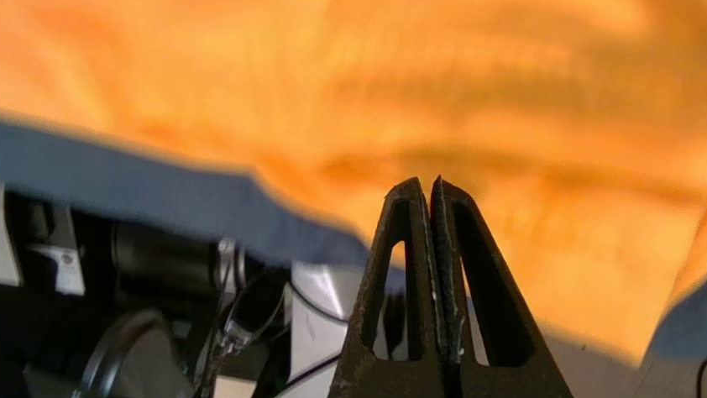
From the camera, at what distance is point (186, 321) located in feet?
2.149

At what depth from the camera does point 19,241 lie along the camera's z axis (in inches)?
26.11

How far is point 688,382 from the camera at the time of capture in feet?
2.746

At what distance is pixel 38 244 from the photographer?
2.249 feet

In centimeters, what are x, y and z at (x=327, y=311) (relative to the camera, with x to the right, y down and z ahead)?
(-2.6, 11.6, 56.1)

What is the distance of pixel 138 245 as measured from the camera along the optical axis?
0.655 meters

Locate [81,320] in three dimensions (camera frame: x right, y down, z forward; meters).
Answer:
(-0.205, 0.092, 0.418)

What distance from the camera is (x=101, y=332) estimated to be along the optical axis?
40.8 cm

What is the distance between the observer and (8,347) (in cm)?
38.8

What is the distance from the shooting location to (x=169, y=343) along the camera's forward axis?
472mm

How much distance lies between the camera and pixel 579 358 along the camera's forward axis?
88.3 cm

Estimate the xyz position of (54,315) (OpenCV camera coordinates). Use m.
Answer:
(-0.227, 0.089, 0.423)
